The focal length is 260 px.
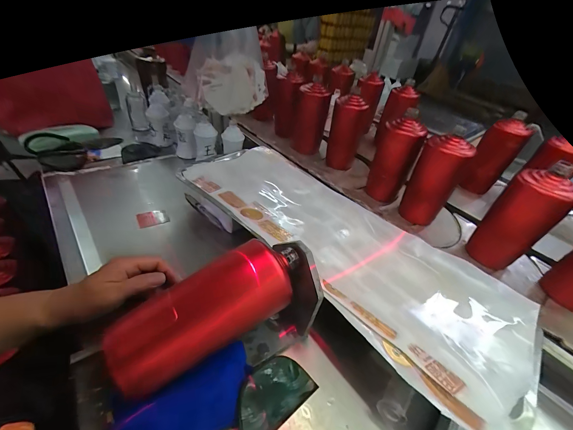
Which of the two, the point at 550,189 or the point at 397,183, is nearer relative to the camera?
the point at 550,189

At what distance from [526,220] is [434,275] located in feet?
0.58

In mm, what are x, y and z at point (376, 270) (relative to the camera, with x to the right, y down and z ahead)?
(141, 85, 400)

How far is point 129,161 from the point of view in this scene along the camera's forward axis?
598 millimetres

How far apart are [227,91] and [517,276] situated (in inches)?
27.63

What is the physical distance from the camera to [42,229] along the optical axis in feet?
3.41

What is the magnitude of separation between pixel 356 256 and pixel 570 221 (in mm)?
615

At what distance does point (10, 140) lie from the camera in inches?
52.61

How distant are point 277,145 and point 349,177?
25.8 cm

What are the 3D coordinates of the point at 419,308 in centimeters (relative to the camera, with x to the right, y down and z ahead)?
(17.9, 12.5, 34.7)

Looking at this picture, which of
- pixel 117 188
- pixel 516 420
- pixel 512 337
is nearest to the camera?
pixel 516 420

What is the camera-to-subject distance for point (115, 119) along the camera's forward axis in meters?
0.73

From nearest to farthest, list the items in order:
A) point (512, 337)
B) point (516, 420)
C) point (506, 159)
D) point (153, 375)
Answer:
point (153, 375)
point (516, 420)
point (512, 337)
point (506, 159)

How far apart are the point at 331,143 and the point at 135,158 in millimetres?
486

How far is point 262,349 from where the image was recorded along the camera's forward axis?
1.073 ft

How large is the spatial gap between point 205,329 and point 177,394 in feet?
0.19

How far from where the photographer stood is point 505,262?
0.46m

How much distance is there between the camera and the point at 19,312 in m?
0.27

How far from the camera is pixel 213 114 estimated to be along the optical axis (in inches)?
24.11

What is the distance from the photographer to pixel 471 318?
33.9 centimetres

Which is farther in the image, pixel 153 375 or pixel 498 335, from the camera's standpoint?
pixel 498 335

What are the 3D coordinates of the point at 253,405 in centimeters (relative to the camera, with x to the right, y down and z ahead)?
(-3.4, 20.0, 27.1)

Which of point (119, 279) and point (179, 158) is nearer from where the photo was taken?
point (119, 279)
